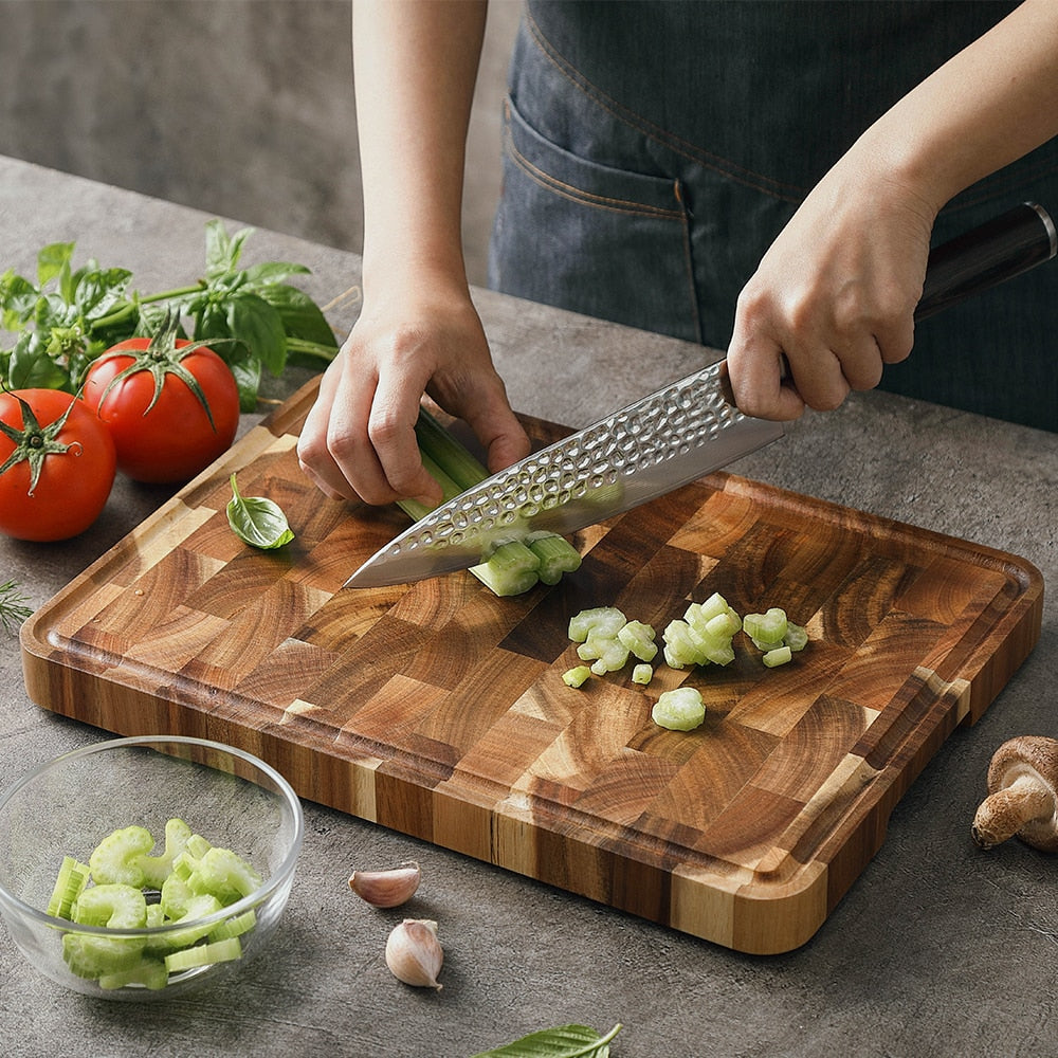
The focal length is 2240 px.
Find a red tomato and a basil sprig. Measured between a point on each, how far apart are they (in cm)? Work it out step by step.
Red tomato: pixel (172, 409), depth ≈ 96.9 cm
Basil sprig: pixel (257, 521), depth ≈ 92.9 cm
Offset in the image plane ≈ 6.3 cm
Depth offset = 96.9 − 92.9 = 4.0 cm
Total distance = √(offset in the image plane² + depth offset²) = √(6.3² + 4.0²) = 7.5 cm
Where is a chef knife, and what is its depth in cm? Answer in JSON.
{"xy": [663, 436], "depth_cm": 90.8}
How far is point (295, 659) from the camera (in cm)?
86.9
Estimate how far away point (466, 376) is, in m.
0.962
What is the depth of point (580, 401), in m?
1.064
